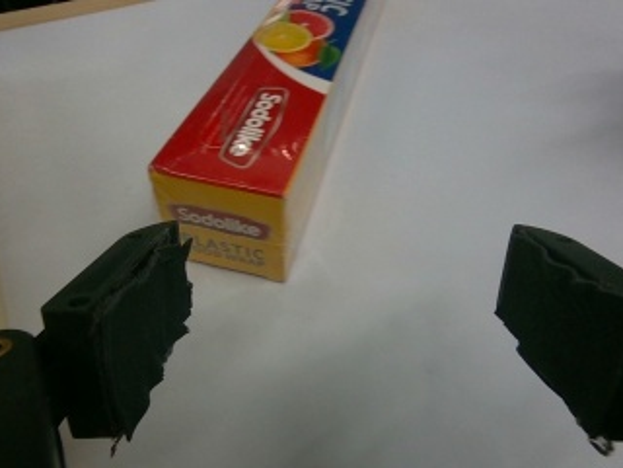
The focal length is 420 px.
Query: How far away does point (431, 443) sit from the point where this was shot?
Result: around 144 mm
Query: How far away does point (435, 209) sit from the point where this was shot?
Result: around 215 mm
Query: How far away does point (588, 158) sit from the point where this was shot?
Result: around 245 mm
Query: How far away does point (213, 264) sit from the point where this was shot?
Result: around 187 mm
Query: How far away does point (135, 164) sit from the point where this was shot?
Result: around 232 mm
